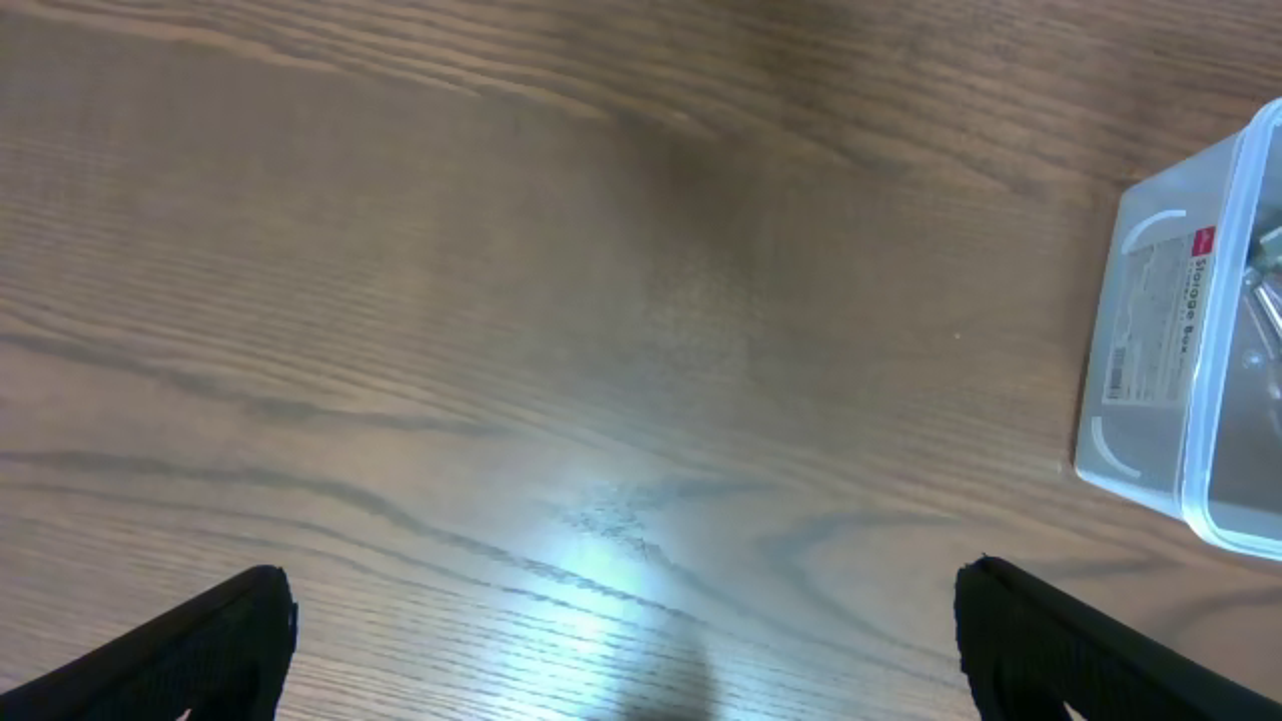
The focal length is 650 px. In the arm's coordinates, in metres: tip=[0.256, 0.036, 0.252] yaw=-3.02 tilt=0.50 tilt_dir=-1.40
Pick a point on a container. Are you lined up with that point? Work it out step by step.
Container: at (1182, 397)
Where the gripper would land: (654, 443)
Error right in the picture ≈ 0.216 m
Error up in the picture ≈ 0.030 m
Picture right, in the arm's axes = (cos(yaw), sin(yaw)) = (cos(-3.02), sin(-3.02)) = (-0.993, -0.121)
Picture up, in the arm's axes = (-sin(yaw), cos(yaw)) = (0.121, -0.993)
Move = error right × picture right + error up × picture up = 0.216 × (-0.993, -0.121) + 0.030 × (0.121, -0.993) = (-0.211, -0.056) m
Target = tip + move = (0.256, 0.036) + (-0.211, -0.056) = (0.045, -0.020) m
Length of the move = √((-0.211)² + (-0.056)²) = 0.218 m
Lined up (within 0.02 m)? 0.218 ≥ 0.02, so no
